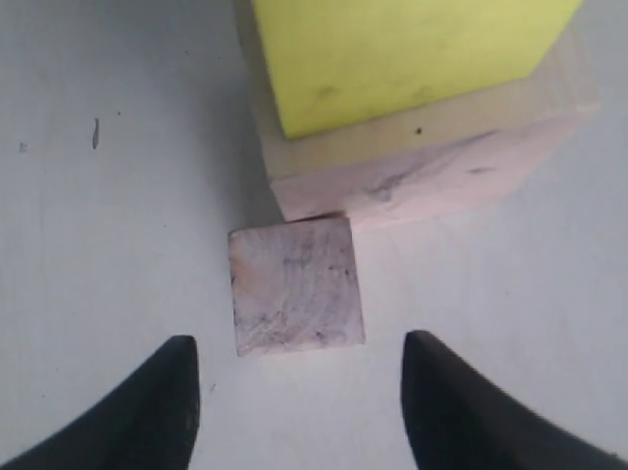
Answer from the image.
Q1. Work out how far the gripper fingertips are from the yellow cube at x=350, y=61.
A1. 2.7 in.

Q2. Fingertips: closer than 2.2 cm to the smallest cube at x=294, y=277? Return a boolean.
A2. False

